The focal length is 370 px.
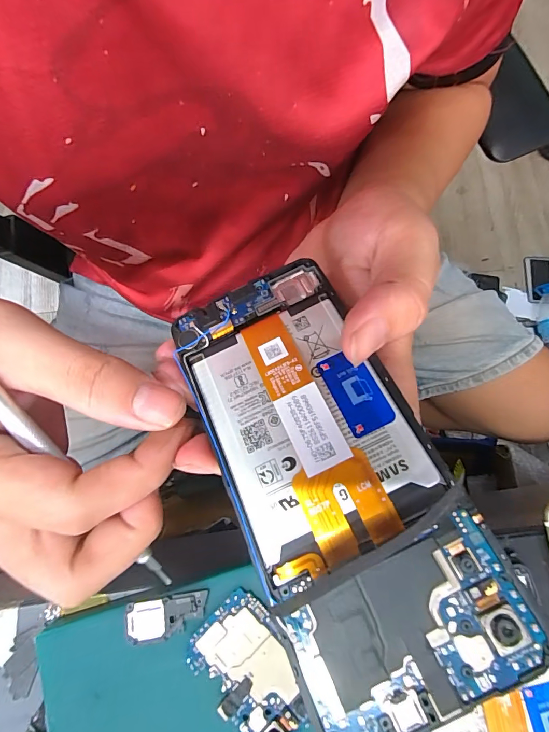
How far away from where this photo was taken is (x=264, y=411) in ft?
0.478

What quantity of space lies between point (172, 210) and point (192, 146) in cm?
5.5

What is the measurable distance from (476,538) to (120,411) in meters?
0.126

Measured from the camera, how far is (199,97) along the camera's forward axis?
0.639 ft

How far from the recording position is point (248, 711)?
7.00 inches

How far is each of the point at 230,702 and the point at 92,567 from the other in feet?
0.351

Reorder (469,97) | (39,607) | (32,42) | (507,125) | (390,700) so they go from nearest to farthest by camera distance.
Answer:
1. (390,700)
2. (32,42)
3. (39,607)
4. (469,97)
5. (507,125)

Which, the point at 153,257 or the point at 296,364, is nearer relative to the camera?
the point at 296,364

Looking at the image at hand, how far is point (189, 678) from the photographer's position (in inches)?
7.10

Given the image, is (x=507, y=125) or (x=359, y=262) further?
(x=507, y=125)

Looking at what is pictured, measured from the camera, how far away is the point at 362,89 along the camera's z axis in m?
0.202

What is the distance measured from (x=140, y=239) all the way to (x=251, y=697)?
29.0 centimetres

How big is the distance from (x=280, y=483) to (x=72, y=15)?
21.0 centimetres

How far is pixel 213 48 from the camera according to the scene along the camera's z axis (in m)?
0.174

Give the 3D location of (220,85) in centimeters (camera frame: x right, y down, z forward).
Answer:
(-2.7, -14.1, 18.9)

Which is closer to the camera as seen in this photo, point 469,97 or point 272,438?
point 272,438

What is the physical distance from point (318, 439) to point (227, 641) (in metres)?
0.125

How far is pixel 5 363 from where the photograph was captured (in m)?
0.129

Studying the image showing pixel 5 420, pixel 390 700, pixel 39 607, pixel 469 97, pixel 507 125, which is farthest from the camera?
pixel 507 125

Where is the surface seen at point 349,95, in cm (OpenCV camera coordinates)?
(4.1, -14.7, 20.3)

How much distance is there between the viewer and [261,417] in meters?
0.145

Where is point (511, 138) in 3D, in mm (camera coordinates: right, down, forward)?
(240, -230, 379)

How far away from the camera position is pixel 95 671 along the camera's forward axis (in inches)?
7.14
